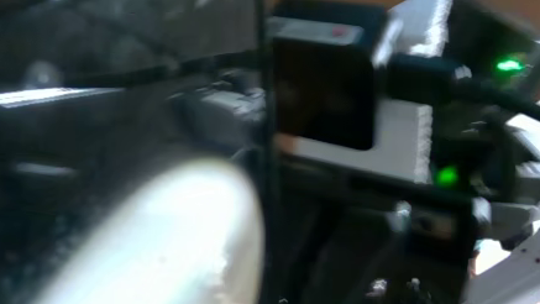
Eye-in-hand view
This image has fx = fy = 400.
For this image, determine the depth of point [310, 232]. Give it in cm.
14.2 cm, roughly.

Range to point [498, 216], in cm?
Maybe 22.1 cm.

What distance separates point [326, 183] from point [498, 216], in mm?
It comes to 128 mm.

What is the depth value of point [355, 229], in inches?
The depth is 5.5 in.

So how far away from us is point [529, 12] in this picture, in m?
About 0.771 m.

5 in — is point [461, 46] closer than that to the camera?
No.

